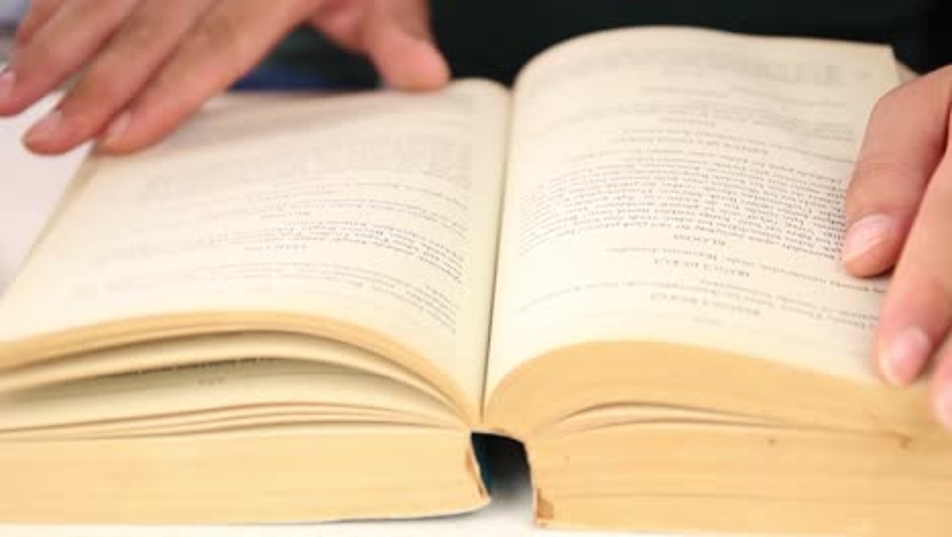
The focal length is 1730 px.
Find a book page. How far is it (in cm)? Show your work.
Location: (688, 196)
Opposite edges: (505, 232), (851, 167)
Size in the image = sqrt((851 - 505)^2 + (232 - 167)^2) = 352 px
Physical size ≈ 10.3 cm
Depth = focal length * physical size / size in the image = 1730 * 10.3 / 352 = 50.6 cm
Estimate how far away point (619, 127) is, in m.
0.539
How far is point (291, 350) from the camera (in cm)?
46.2
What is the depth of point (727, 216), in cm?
49.0
